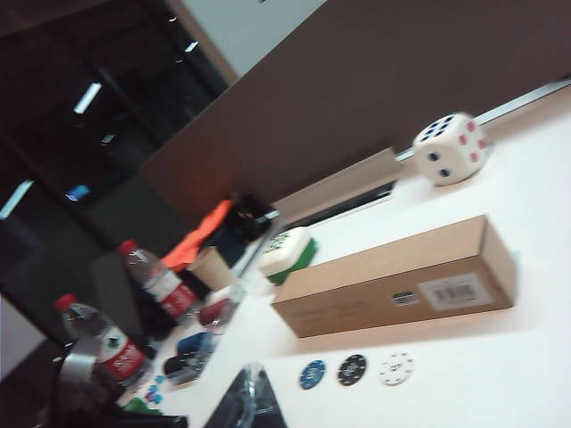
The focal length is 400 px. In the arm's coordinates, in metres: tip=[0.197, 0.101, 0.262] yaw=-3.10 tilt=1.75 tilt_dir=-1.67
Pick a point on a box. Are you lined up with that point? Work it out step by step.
Box: pixel (452, 269)
Going straight down, the gripper lands: below the image
Error right in the image ~ 0.063 m
Error up in the image ~ 0.274 m
Image right, in the arm's axes = (cos(yaw), sin(yaw)) = (cos(-3.10), sin(-3.10)) = (-0.999, -0.042)
Image up, in the arm's axes = (-sin(yaw), cos(yaw)) = (0.042, -0.999)
Move = error right * image right + error up * image up = 0.063 * (-0.999, -0.042) + 0.274 * (0.042, -0.999) = (-0.051, -0.276) m
Goal = tip + move = (0.197, 0.101) + (-0.051, -0.276) = (0.146, -0.175) m
Length of the move = sqrt((-0.051)**2 + (-0.276)**2) = 0.281 m
Lined up (within 0.02 m)? 0.281 >= 0.02, so no
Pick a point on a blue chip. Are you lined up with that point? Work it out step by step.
Blue chip: pixel (312, 374)
Going straight down, the gripper lands: below the image
Error right in the image ~ -0.139 m
Error up in the image ~ 0.322 m
Image right, in the arm's axes = (cos(yaw), sin(yaw)) = (cos(-3.10), sin(-3.10)) = (-0.999, -0.042)
Image up, in the arm's axes = (-sin(yaw), cos(yaw)) = (0.042, -0.999)
Move = error right * image right + error up * image up = -0.139 * (-0.999, -0.042) + 0.322 * (0.042, -0.999) = (0.152, -0.316) m
Goal = tip + move = (0.197, 0.101) + (0.152, -0.316) = (0.349, -0.215) m
Length of the move = sqrt(0.152**2 + (-0.316)**2) = 0.351 m
Lined up (within 0.02 m)? 0.351 >= 0.02, so no
